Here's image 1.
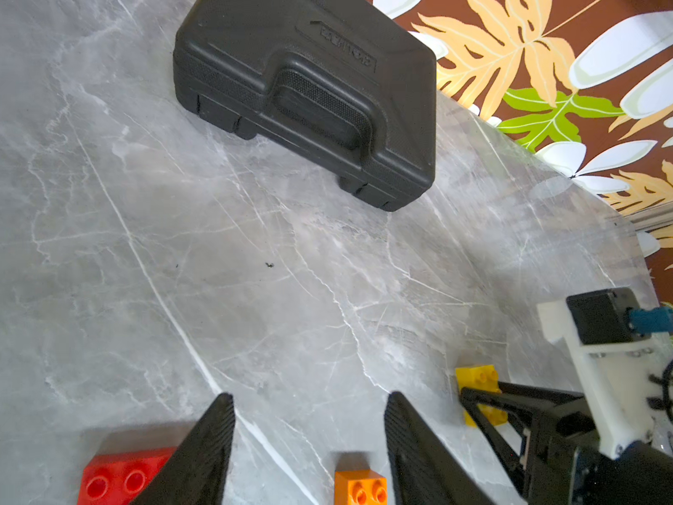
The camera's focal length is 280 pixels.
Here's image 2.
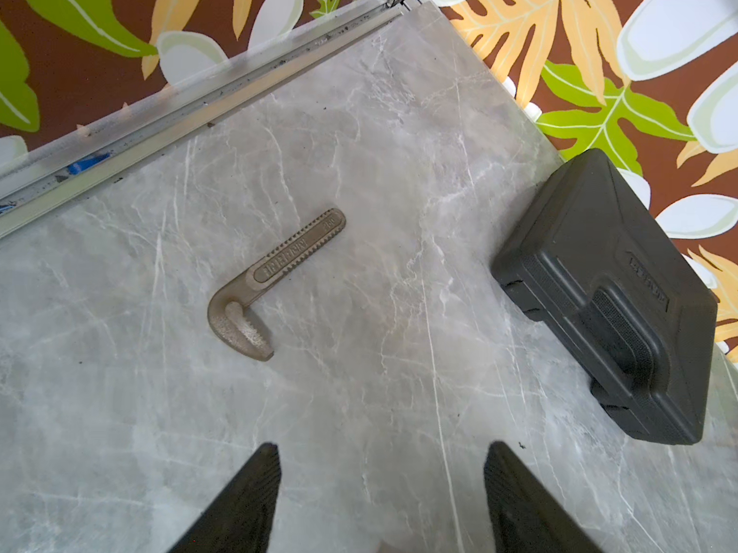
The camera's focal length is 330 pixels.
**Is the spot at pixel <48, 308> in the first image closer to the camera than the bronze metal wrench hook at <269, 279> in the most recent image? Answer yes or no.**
yes

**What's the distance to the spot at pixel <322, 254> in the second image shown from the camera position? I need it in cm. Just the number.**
25.6

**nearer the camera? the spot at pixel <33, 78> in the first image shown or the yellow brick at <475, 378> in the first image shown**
spot at pixel <33, 78> in the first image shown

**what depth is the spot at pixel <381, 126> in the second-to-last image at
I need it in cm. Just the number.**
24.9

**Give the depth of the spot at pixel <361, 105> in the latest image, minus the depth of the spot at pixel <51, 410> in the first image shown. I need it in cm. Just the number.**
17.4

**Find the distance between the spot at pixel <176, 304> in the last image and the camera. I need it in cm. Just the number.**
20.9

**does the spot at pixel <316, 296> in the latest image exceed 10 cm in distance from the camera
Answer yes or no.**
yes

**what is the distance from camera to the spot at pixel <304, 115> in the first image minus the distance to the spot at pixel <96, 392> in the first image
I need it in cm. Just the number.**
9.4

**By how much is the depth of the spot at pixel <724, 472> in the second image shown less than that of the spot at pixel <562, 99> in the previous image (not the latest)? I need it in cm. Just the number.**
10.7

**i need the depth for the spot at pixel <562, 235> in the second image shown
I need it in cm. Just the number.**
27.5

